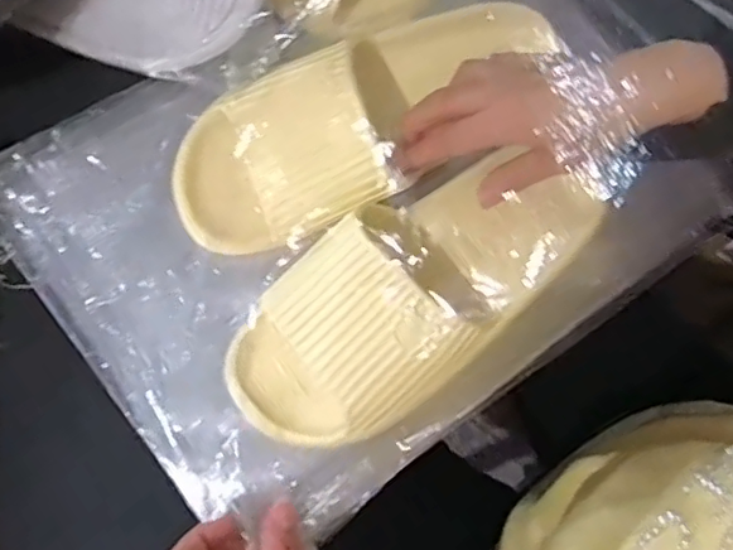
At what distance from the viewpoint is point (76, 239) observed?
443 mm

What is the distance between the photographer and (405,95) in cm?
45.7

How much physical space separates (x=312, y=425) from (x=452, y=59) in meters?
0.242

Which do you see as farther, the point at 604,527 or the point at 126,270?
the point at 126,270

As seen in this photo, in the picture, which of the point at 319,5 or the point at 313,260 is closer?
the point at 313,260

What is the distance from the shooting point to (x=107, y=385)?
1.451 feet

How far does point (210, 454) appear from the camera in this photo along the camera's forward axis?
426 millimetres

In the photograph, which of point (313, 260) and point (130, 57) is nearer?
point (313, 260)

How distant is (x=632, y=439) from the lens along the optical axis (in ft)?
1.614

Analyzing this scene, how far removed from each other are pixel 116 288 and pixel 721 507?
34.0cm

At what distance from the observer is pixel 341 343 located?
1.287 feet

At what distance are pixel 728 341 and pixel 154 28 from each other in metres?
0.545

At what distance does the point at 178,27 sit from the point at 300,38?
0.267 feet

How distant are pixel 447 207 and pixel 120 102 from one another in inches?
8.72

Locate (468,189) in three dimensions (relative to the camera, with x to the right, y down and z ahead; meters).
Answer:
(0.062, -0.052, 0.422)

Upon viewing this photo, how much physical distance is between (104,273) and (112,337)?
0.039m

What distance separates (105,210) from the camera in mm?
449

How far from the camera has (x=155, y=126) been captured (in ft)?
1.495

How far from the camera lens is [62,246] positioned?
0.442 meters

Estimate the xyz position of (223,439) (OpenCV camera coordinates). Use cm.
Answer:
(-8.2, 9.4, 42.8)

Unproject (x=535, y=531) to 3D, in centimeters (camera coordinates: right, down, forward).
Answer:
(11.3, 16.8, 48.6)
